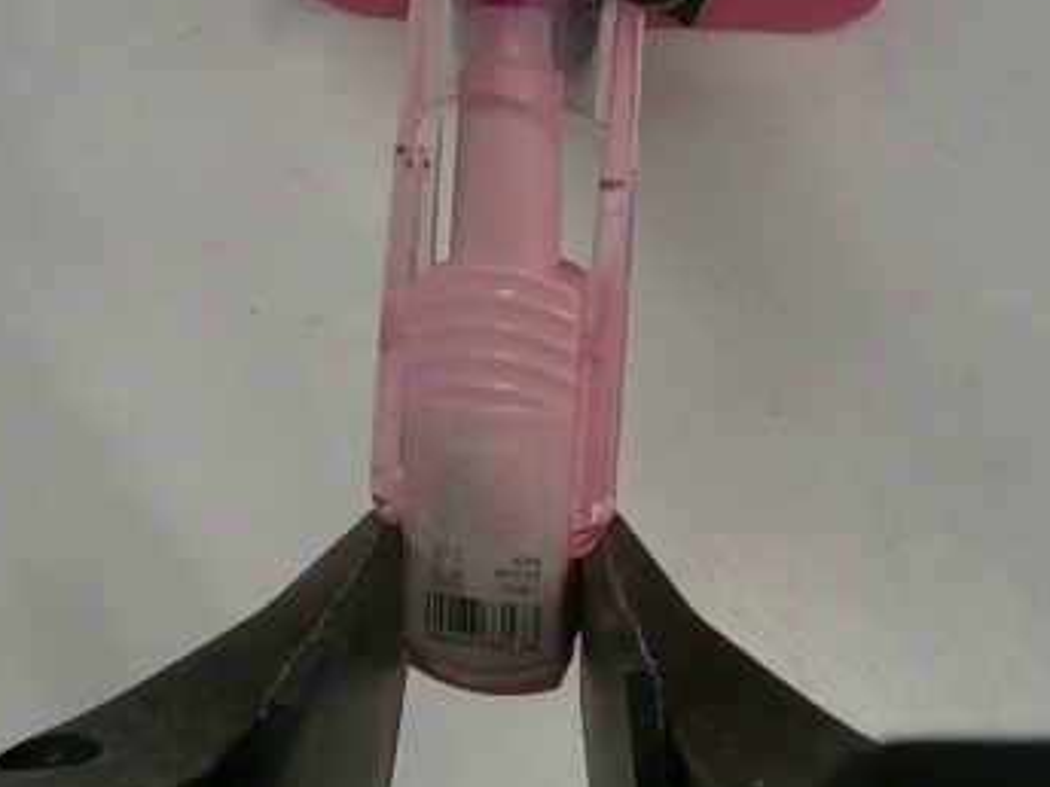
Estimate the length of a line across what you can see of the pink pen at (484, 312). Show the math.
Actual size ≈ 2.8 cm
Endpoints: (381, 306), (625, 322)
Size in the image = √((625 − 381)² + (322 − 306)²) = 245 px
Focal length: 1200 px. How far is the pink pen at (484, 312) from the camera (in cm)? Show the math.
Depth = focal length × actual size / size in the image = 1200 × 2.8 / 245 = 13.7 cm
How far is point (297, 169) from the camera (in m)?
0.38
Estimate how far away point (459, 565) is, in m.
0.13
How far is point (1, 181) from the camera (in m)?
0.38
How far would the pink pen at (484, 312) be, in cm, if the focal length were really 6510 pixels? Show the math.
Depth = focal length × actual size / size in the image = 6510 × 2.8 / 245 = 74.4 cm
